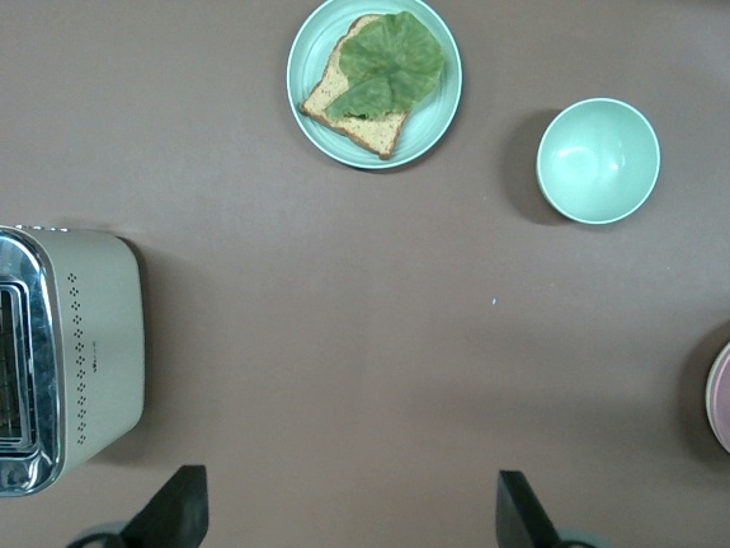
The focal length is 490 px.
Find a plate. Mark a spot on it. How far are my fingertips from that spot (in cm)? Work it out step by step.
Where the fingertips would meet: pixel (352, 496), depth ~ 16.4 cm
Plate: pixel (326, 24), depth ~ 56.0 cm
Forward = object depth - fingertip depth = 56.0 - 16.4 = 39.6 cm
Right of the fingertips ~ -5.5 cm
Down from the fingertips ~ -38.9 cm
Straight-line distance = sqrt(forward**2 + right**2 + down**2) = sqrt(39.6**2 + (-5.5)**2 + (-38.9)**2) = 55.8 cm
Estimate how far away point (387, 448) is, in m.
0.624
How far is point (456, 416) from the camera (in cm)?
62.0
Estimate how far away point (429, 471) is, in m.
0.627
